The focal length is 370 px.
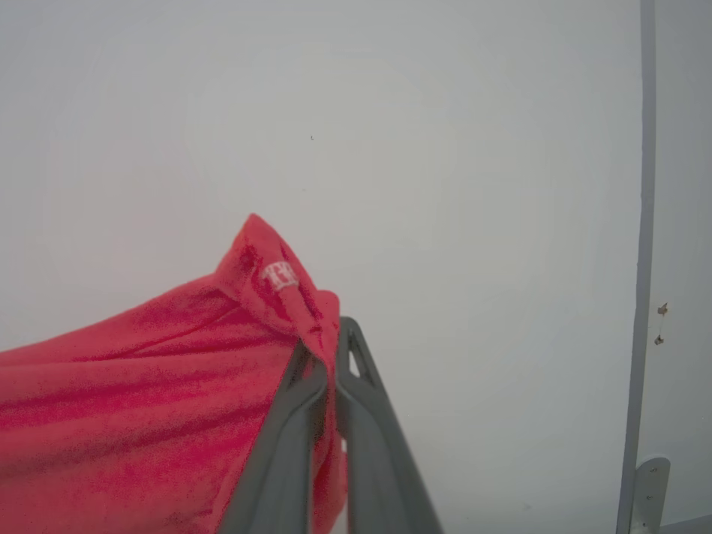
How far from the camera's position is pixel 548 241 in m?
0.419

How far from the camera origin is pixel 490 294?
0.427 m

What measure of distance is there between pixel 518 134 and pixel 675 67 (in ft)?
0.596

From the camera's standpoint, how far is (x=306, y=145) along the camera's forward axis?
0.391m

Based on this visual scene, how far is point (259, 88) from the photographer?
1.255ft

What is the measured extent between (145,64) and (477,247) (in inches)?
15.91

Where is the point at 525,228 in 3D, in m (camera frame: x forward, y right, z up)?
(0.415, 0.181, 0.042)

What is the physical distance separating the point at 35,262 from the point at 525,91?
1.836 ft

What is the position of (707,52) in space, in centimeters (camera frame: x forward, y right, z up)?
(40.5, 37.3, 22.8)

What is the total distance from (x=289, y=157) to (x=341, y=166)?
0.186ft

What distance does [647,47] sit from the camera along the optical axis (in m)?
0.403

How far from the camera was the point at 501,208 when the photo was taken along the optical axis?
0.411 meters

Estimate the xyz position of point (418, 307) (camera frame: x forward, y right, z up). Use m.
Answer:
(0.424, 0.070, -0.045)

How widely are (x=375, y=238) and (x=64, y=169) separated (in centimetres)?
34.5

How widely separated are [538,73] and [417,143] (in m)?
0.144

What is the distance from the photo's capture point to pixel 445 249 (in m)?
0.416

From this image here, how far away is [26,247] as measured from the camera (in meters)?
0.374

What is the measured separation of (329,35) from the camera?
38.5 cm
